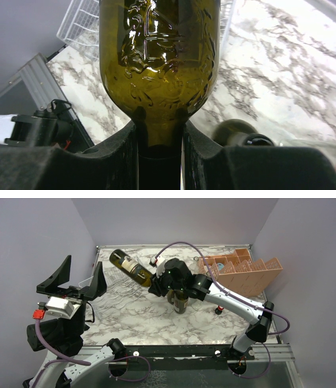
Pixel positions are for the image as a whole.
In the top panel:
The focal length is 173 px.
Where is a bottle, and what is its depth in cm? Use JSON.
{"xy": [158, 59], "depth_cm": 10.0}
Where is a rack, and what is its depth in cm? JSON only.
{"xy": [81, 20], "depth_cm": 55.3}
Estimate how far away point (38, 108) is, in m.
0.538
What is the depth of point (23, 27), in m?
0.488
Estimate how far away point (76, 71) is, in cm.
54.1
